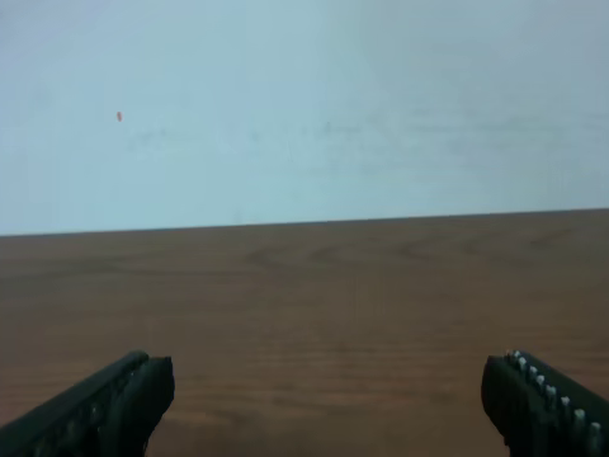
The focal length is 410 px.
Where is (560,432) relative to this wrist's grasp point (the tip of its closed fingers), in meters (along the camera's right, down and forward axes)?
(0.042, 0.003, -0.023)

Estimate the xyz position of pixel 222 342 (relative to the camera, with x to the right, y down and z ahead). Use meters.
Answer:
(-0.079, 0.110, 0.406)

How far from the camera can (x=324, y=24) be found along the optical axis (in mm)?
522

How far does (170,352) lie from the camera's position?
0.396 metres

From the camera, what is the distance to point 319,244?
22.70 inches

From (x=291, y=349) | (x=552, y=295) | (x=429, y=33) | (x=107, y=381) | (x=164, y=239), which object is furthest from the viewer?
(x=164, y=239)

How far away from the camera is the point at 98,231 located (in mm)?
627

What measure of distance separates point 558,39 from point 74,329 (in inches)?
27.49

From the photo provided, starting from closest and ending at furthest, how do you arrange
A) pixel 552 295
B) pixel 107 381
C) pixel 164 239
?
1. pixel 107 381
2. pixel 552 295
3. pixel 164 239

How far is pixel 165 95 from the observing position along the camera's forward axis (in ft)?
1.806

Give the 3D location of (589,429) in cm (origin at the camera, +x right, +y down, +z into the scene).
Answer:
(4.6, 3.3, 6.3)

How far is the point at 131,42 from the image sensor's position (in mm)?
521

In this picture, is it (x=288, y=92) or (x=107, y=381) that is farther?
(x=288, y=92)

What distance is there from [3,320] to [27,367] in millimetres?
95

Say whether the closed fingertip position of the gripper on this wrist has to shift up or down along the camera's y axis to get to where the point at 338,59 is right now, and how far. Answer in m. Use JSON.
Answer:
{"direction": "up", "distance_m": 0.257}

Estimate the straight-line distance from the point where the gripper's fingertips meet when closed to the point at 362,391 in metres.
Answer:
0.274

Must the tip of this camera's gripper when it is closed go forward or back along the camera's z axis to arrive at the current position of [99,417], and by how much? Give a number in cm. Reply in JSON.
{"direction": "back", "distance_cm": 1.8}

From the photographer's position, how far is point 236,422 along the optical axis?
323 mm

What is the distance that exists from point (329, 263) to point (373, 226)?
0.417 ft

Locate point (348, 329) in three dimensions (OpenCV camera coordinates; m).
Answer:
(0.045, 0.102, 0.417)

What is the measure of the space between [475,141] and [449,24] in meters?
0.169

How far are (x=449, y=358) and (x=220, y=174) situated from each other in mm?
394

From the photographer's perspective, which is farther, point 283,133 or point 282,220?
point 282,220

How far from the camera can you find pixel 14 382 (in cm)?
36.7

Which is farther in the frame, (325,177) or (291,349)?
(325,177)

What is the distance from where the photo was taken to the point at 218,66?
53.8 cm

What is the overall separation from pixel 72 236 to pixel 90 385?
24.02 inches
